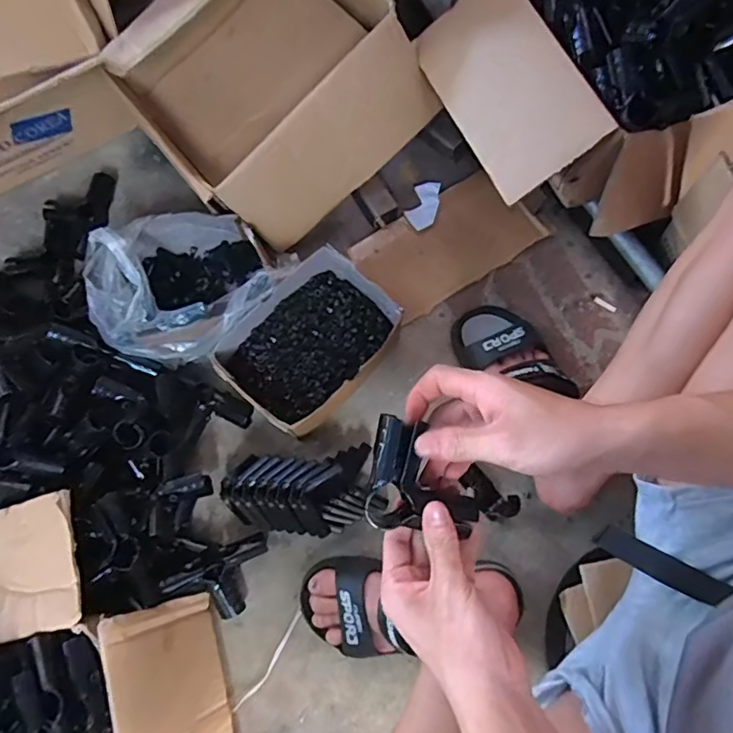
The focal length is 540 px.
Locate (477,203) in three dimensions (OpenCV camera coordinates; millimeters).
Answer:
(165, -242, 803)

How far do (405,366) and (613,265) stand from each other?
1.112 feet

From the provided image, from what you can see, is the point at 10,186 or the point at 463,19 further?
the point at 10,186

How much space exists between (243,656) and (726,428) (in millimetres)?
577

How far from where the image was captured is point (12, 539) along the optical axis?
0.574 m

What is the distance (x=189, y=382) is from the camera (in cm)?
70.8

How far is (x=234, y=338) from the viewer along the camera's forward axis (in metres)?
0.676

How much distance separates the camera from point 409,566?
0.394m

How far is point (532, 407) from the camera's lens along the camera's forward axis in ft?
1.156

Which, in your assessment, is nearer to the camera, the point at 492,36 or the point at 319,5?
the point at 492,36

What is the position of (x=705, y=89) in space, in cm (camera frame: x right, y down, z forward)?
(35.8, -29.2, 56.9)

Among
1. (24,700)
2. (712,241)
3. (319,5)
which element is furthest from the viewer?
(319,5)

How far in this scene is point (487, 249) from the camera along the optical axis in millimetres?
800

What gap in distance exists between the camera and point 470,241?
79.9cm

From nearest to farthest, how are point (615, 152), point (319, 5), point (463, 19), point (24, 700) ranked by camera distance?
point (24, 700) < point (615, 152) < point (463, 19) < point (319, 5)

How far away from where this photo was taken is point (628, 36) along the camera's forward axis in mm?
557

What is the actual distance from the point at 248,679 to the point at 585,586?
0.404 metres

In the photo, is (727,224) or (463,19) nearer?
(727,224)

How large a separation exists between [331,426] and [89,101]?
1.900ft

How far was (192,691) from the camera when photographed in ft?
1.933

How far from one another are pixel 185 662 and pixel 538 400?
49.8 cm

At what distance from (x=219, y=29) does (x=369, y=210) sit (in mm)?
340

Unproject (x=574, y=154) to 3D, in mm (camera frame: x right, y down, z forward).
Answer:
(226, -229, 584)
